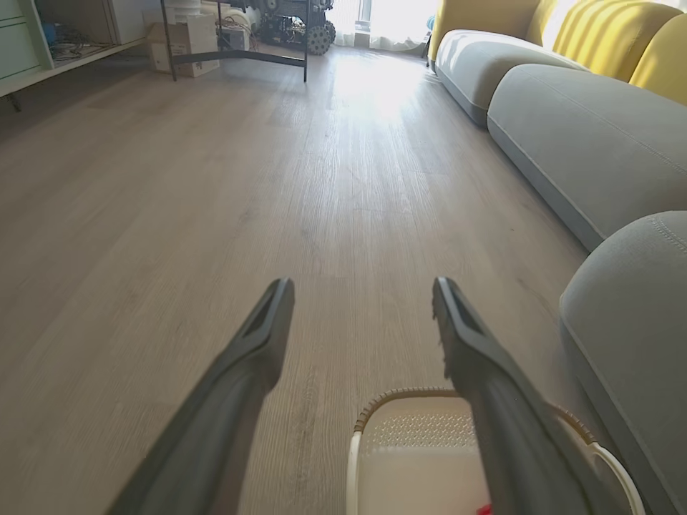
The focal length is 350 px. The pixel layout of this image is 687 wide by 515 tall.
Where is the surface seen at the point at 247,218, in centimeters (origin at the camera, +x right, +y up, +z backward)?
(-26.2, 10.7, -97.3)

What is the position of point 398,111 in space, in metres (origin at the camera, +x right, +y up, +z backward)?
(0.302, 0.802, -1.874)

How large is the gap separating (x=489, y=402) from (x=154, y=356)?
677 millimetres

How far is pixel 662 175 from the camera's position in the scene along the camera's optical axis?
68.5 centimetres

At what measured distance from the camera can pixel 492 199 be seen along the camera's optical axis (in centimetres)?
117.5

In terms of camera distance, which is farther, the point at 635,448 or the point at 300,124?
the point at 300,124

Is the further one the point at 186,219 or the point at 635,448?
the point at 186,219

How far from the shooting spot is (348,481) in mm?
345

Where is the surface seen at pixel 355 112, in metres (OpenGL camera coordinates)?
(0.060, 0.759, -1.801)

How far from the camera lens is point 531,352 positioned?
67.9cm

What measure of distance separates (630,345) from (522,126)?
41.97 inches

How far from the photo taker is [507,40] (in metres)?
1.954

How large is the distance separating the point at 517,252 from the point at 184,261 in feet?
2.808

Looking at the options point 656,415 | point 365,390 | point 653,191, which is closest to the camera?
point 656,415

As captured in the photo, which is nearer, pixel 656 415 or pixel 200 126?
pixel 656 415

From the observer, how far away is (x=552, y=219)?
109.4 centimetres

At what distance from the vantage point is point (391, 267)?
2.806ft

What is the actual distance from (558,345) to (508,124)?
1.030m

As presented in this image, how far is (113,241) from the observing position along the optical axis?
86.4 centimetres

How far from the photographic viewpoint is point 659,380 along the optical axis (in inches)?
16.18

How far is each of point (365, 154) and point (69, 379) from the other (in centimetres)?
112.9

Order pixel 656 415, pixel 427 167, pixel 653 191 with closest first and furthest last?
pixel 656 415
pixel 653 191
pixel 427 167

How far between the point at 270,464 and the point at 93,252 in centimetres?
64.2
